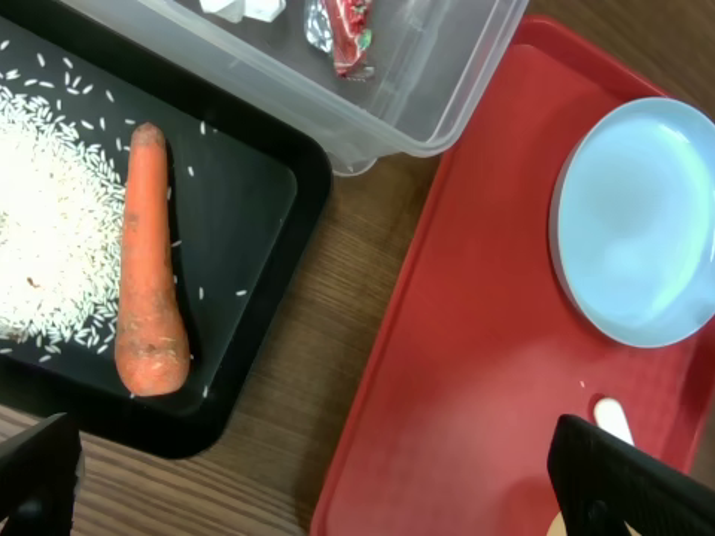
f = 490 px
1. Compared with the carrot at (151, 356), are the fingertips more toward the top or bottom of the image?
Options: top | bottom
bottom
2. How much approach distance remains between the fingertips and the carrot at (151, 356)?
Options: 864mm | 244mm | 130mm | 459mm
130mm
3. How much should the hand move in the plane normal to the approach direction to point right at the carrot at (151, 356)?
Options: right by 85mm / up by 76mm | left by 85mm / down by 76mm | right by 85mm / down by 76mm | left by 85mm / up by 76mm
left by 85mm / down by 76mm
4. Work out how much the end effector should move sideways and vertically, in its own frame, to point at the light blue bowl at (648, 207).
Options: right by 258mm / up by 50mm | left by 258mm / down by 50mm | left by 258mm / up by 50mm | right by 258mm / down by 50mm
right by 258mm / down by 50mm
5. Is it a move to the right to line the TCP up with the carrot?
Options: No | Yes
No
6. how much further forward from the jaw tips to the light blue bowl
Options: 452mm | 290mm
290mm
